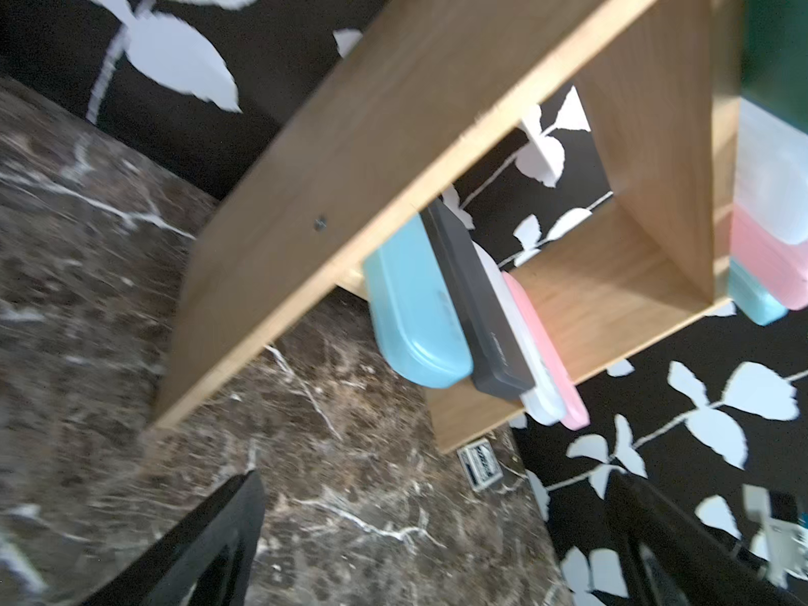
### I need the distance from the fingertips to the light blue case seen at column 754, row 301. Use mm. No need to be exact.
380 mm.

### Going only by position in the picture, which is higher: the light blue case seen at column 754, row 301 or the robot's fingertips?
The light blue case seen at column 754, row 301.

